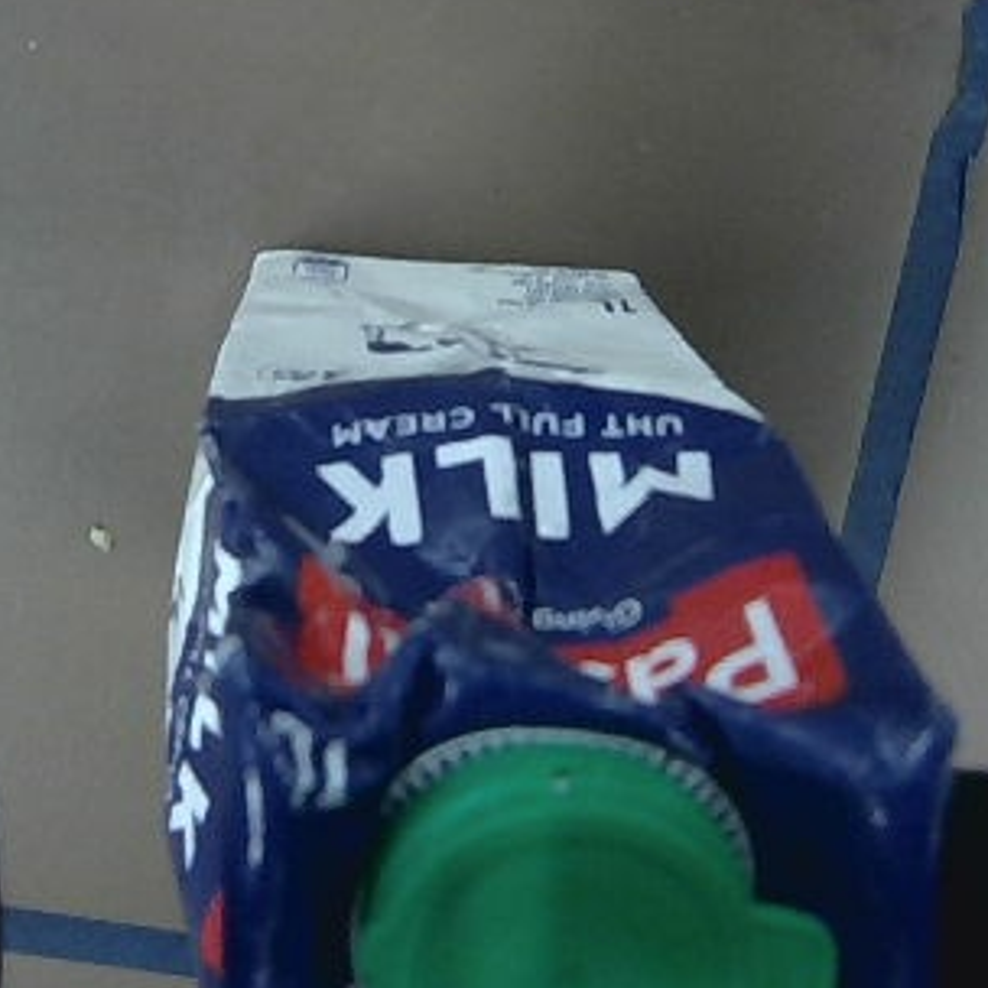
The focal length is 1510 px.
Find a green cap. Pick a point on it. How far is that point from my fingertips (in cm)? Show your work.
Where the fingertips would meet: at (447, 815), depth ~ 16.0 cm
Green cap: at (563, 882), depth ~ 11.1 cm
Forward = object depth - fingertip depth = 11.1 - 16.0 = -4.9 cm
Right of the fingertips ~ 0.5 cm
Down from the fingertips ~ -1.3 cm
Distance = sqrt(forward**2 + right**2 + down**2) = sqrt((-4.9)**2 + 0.5**2 + (-1.3)**2) = 5.1 cm
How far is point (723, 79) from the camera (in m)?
0.285
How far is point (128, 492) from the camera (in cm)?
29.9
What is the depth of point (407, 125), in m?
0.287
